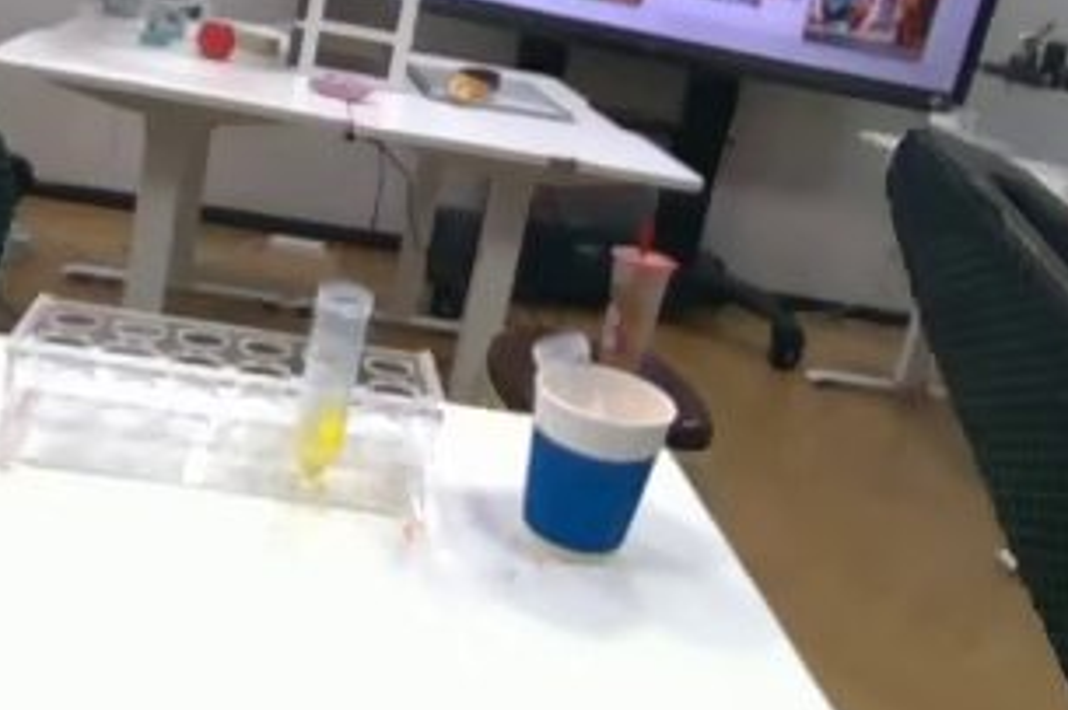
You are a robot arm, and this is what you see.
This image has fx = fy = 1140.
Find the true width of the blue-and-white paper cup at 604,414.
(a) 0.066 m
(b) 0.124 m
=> a
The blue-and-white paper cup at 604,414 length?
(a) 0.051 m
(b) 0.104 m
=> b
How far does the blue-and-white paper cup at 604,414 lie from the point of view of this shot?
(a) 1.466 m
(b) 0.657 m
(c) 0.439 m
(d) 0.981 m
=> b
